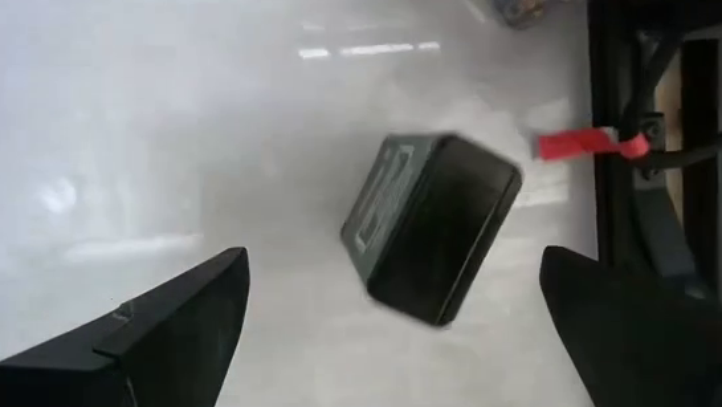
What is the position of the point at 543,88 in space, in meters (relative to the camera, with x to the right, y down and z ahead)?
(0.098, -0.062, 0.228)

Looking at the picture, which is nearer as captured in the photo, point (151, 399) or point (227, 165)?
point (151, 399)

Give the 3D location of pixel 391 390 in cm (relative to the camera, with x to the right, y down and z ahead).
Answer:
(1.7, 10.6, 24.7)

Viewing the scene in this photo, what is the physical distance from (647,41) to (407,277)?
0.551ft

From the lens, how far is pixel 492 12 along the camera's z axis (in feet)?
0.713

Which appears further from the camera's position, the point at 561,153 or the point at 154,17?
the point at 561,153

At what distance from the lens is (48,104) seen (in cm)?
19.6

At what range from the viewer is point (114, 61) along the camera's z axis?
7.76 inches

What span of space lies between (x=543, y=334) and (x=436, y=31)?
0.602ft

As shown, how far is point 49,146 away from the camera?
0.654 feet

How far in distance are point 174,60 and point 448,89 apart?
134 millimetres

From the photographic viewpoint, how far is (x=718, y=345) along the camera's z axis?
0.062 meters

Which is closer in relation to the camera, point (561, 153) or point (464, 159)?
point (464, 159)

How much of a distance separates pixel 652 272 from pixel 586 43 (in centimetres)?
12.7

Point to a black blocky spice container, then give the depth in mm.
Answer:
(432, 226), 141 mm

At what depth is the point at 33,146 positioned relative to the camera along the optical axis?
0.198 metres

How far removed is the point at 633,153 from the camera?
0.194 metres

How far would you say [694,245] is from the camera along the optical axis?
23.2 centimetres
